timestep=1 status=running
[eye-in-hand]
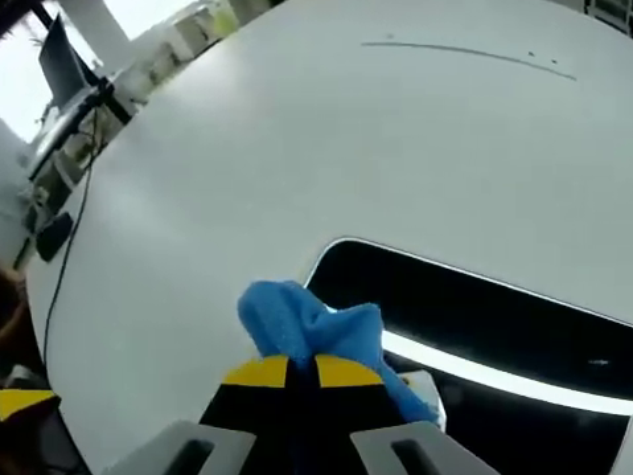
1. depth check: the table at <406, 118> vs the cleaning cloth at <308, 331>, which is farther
table
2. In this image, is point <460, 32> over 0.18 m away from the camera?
Yes.
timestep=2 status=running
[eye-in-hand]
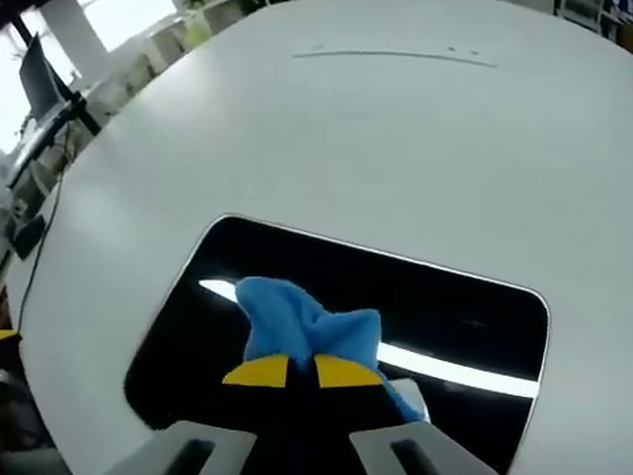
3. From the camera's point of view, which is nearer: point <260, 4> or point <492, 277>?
point <492, 277>
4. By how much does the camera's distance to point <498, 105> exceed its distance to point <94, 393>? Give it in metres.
0.063
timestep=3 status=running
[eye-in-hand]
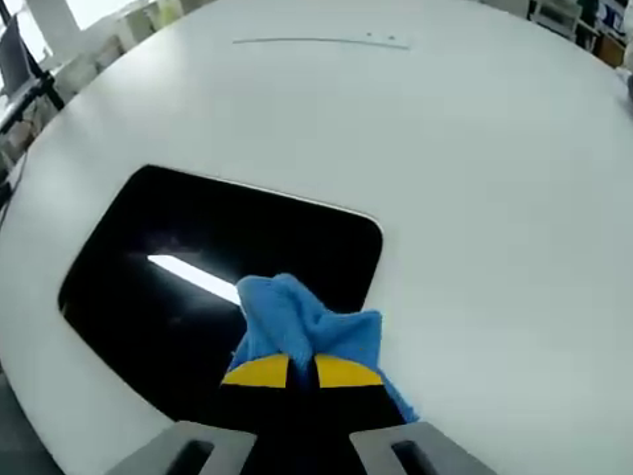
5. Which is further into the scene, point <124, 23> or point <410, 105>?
point <124, 23>
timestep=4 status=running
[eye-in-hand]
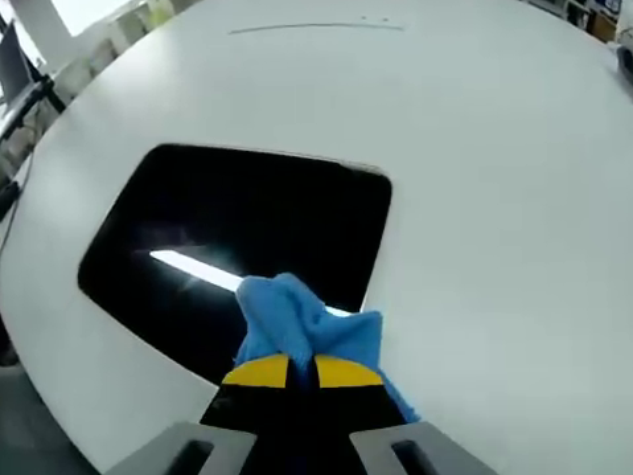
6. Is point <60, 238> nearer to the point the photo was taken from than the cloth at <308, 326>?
No.
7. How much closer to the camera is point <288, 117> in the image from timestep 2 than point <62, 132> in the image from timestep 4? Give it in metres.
0.093
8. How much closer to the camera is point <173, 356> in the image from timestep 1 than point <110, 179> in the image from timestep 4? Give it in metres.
0.075
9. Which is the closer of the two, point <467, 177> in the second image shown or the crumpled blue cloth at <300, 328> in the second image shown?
crumpled blue cloth at <300, 328> in the second image shown
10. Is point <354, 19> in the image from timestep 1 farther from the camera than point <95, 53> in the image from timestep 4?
No.
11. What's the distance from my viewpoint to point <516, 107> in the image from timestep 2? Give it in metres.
0.201
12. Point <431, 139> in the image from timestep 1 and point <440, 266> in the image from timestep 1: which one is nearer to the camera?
point <440, 266> in the image from timestep 1
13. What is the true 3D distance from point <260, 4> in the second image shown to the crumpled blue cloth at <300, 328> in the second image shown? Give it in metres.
4.661
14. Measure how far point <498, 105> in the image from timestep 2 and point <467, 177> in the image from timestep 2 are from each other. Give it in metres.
0.118
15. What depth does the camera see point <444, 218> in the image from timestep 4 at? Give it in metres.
0.164
